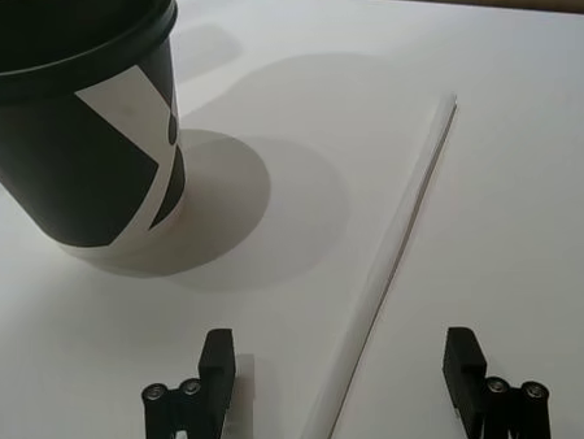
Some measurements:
**Question:** Could you work out the distance between the surface at column 147, row 148 and the surface at column 194, row 4?
**Answer:** They're about 23.6 cm apart.

**Question:** From this vantage point, how far off is the surface at column 147, row 148?
**Answer:** Approximately 18.1 cm.

**Question:** Estimate the real-world distance between the surface at column 153, row 216 and the surface at column 92, row 248.
**Answer:** About 2.8 cm, straight-line.

**Question:** camera to the surface at column 92, row 248 distance pls
**Answer:** Its depth is about 20.8 cm.

